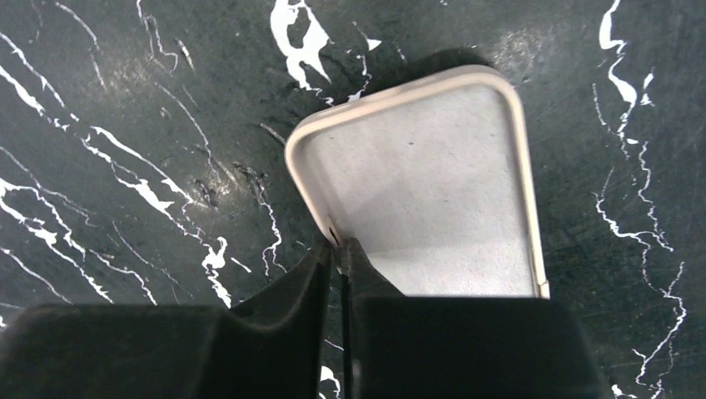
(1) i need the depth for pixel 179,108
[A] 252 millimetres
[B] 127 millimetres
[C] 64 millimetres
Solution: [B] 127 millimetres
(2) What's the depth of pixel 199,210 in this frame?
[A] 152 millimetres
[B] 70 millimetres
[C] 717 millimetres
[D] 330 millimetres
Solution: [A] 152 millimetres
(3) Please tell me the depth of pixel 274,129 as seen from the camera.
[A] 128 millimetres
[B] 67 millimetres
[C] 245 millimetres
Solution: [A] 128 millimetres
